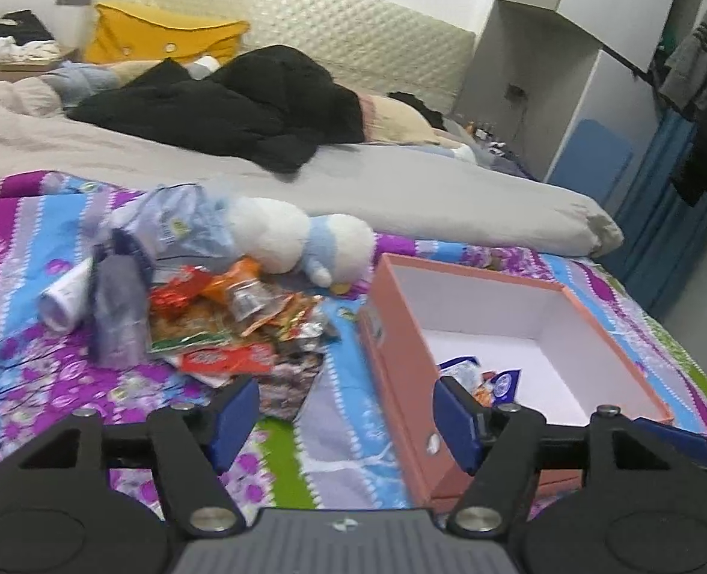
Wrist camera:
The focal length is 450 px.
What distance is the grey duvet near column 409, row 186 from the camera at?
100.1 cm
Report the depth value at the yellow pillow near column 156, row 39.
147.0 cm
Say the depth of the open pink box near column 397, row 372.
49.7 cm
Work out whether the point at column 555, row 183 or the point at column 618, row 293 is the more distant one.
the point at column 555, row 183
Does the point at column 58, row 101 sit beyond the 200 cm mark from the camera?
no
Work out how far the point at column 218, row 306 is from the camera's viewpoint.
54.1 cm
